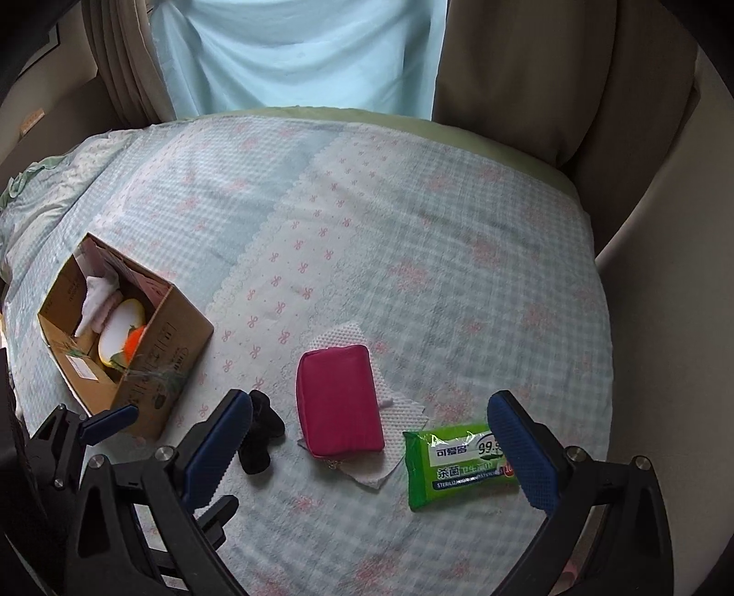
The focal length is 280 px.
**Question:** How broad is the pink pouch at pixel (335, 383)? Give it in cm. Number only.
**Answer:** 7.1

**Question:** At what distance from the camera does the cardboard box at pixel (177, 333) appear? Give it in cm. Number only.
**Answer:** 25.0

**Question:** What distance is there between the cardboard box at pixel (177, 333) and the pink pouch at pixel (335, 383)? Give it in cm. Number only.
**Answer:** 17.9

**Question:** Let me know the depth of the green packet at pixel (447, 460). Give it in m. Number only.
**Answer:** 0.221

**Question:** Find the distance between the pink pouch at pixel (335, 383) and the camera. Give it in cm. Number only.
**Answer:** 24.0

